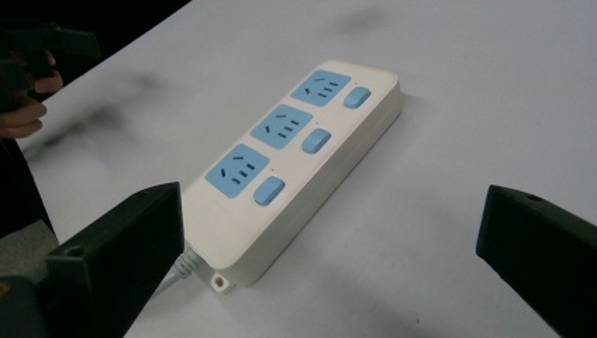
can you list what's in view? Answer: a white power strip with blue sockets and switches on a pale table, black gripper jaws at the sides, and part of someone's hand at the upper left.
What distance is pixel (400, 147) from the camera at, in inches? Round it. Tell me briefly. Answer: The z-distance from the camera to pixel (400, 147) is 8 inches.
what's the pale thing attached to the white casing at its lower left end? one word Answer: cord
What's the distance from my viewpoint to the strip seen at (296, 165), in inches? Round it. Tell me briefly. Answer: Relative to the camera, the strip seen at (296, 165) sits at a depth of 7 inches.
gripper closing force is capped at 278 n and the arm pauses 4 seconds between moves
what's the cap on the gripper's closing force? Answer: 278 n
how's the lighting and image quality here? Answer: the lighting is soft and a bit dim, and the picture looks slightly grainy.
